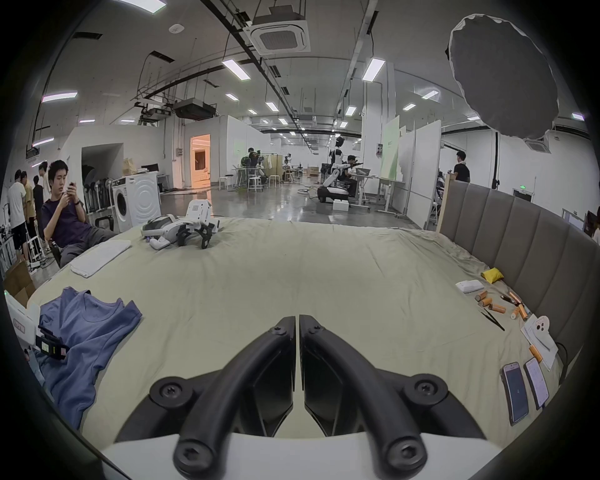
**Question:** the camera and the spot at 229,383 less than 0.99 inches apart? Yes or no?
**Answer:** no

**Question:** At what distance from the camera does the spot at 180,282 appear? (Unit: inches)
**Answer:** 16.5

**Question:** How much is the distance from the spot at 337,153 to the spot at 229,383? (Unit: inches)
**Answer:** 156.6

**Question:** Say whether the spot at 447,252 is located less than 50 inches from the camera that shot this. Yes or no?
**Answer:** yes

**Question:** Which one is more distant from the lens: the spot at 204,344 or the spot at 240,132?
**Answer:** spot at 240,132

**Question:** Depth estimate for the spot at 402,133, please. (Unit: inches)
**Answer:** 122.1

**Question:** Determine the distance from the spot at 180,282 to the spot at 402,133. (Unit: inches)
**Answer:** 178.7

